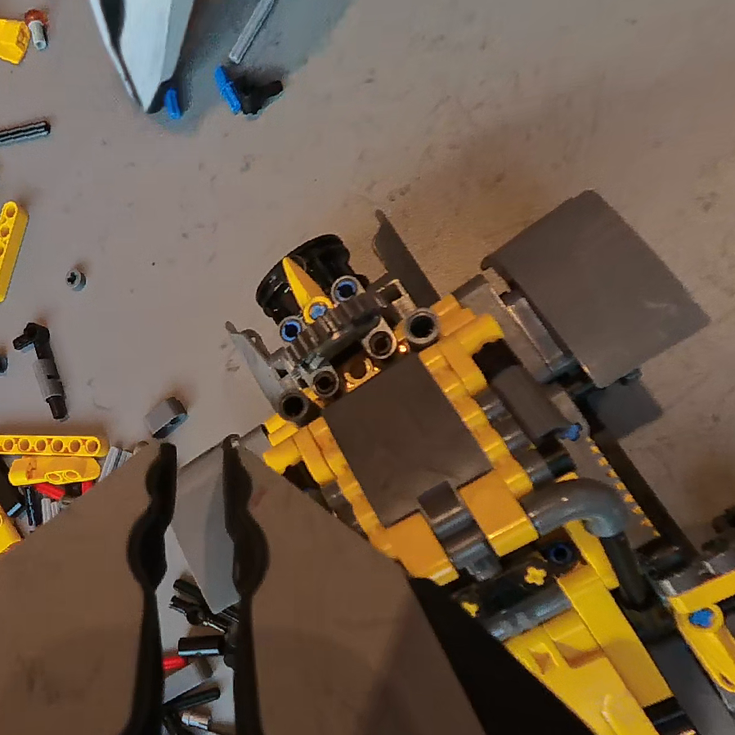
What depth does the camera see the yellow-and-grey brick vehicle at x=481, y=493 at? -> 13.5 cm
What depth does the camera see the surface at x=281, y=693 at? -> 7.0 cm
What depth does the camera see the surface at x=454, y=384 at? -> 14.8 cm
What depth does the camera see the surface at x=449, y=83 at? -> 25.1 cm
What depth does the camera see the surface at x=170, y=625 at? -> 22.5 cm
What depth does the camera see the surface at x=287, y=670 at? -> 7.4 cm
